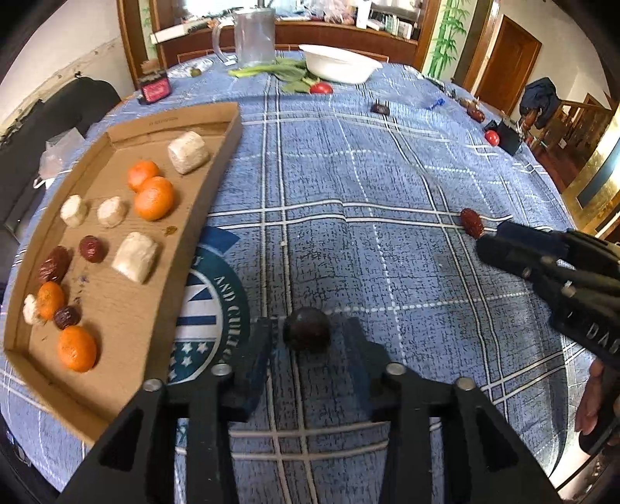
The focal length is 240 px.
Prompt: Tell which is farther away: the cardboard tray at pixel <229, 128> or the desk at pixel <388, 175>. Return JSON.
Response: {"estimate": "desk"}

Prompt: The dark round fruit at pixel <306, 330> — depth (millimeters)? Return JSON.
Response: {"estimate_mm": 122}

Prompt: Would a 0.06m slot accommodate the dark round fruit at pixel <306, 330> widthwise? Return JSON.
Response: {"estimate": true}

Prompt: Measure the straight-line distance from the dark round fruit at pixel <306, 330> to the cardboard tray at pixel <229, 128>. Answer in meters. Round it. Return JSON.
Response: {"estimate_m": 0.18}

